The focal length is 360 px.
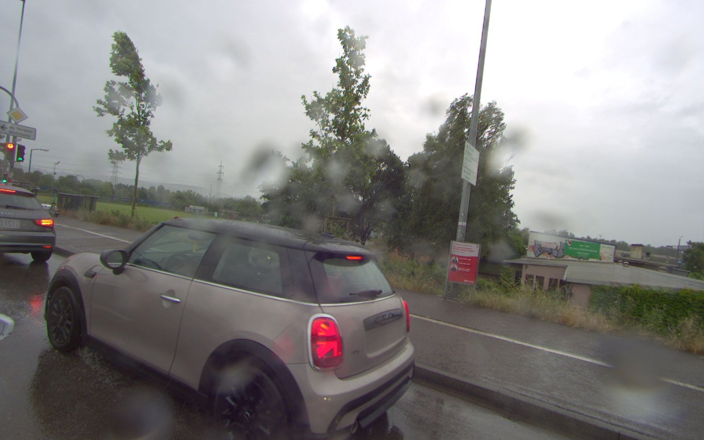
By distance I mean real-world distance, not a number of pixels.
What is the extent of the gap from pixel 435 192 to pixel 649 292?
2038cm

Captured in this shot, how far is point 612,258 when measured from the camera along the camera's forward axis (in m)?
46.8

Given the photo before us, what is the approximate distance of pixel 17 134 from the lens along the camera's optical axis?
18.3m

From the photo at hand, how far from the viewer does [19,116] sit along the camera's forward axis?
1831cm

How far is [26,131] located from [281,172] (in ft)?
90.3

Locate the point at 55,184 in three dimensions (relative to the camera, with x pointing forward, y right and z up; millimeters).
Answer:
(19485, -16070, 2355)

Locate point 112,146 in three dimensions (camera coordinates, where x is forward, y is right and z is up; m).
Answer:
(20.73, -13.84, 4.60)

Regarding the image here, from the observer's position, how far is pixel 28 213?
680 cm

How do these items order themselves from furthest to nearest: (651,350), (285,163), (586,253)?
(586,253) → (285,163) → (651,350)

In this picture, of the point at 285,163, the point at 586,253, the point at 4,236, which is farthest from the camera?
the point at 586,253

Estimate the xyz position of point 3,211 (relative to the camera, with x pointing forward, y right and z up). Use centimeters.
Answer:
(645, -624, 32)

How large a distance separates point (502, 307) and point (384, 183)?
38.3 m

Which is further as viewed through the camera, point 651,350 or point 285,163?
point 285,163

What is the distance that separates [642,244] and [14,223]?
65.8 meters

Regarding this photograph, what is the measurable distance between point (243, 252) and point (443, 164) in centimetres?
3205

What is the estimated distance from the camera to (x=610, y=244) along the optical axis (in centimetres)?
4691

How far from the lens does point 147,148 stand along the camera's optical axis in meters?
17.0

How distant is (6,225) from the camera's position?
21.2ft

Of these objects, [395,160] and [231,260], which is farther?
[395,160]

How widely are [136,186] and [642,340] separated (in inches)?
755

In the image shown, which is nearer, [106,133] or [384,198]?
[106,133]

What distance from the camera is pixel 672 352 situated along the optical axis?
5.85 meters

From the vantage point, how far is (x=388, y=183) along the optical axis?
44.9 metres
